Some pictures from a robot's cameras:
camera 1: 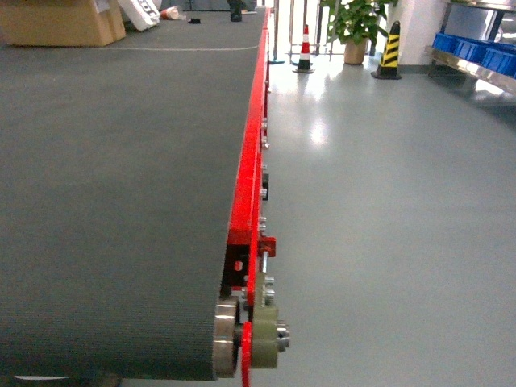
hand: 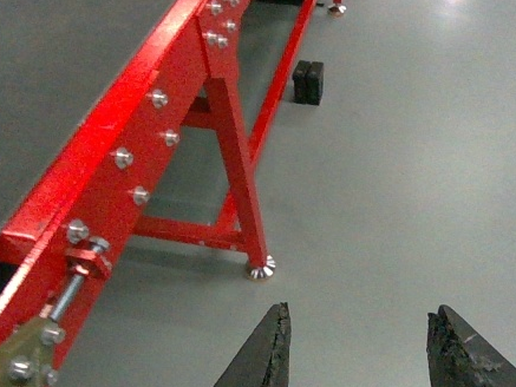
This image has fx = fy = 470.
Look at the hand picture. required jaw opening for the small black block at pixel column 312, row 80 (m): 0.10
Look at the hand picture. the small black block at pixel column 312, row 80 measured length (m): 0.15
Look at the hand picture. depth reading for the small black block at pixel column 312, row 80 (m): 1.63
